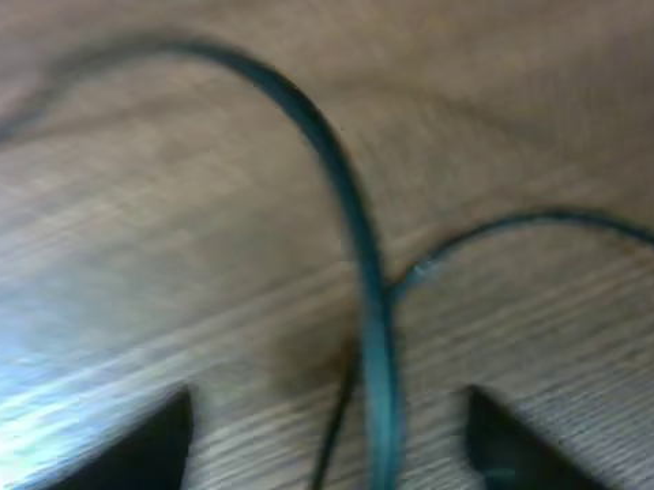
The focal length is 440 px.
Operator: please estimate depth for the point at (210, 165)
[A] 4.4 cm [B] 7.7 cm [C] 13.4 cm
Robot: C
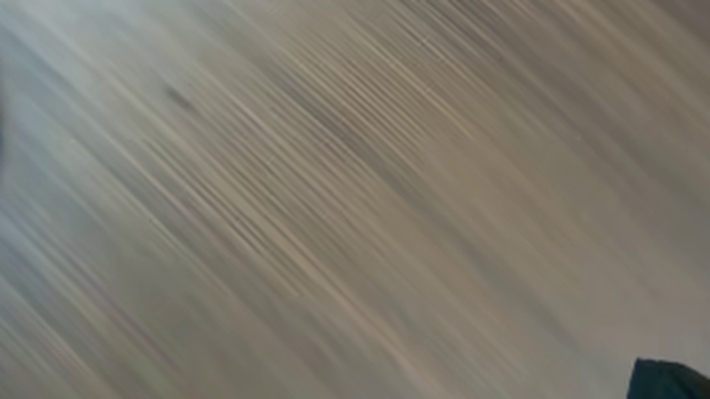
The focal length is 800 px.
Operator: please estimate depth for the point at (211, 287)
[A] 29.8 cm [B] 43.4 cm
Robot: A
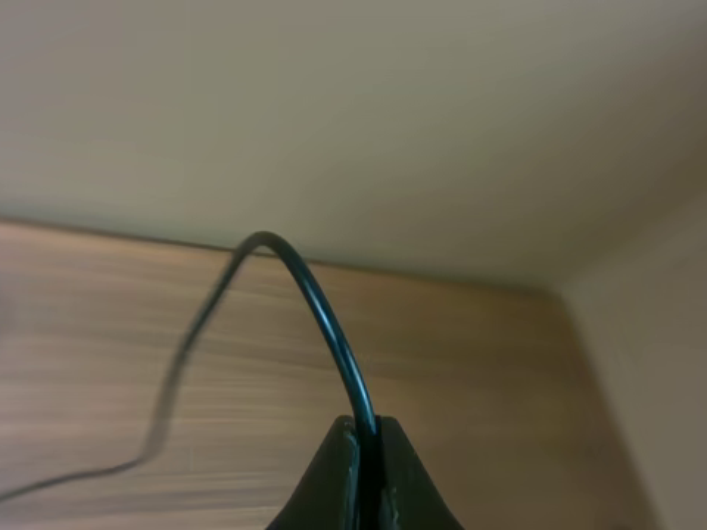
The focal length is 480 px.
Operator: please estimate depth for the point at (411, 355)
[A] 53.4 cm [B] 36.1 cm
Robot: A
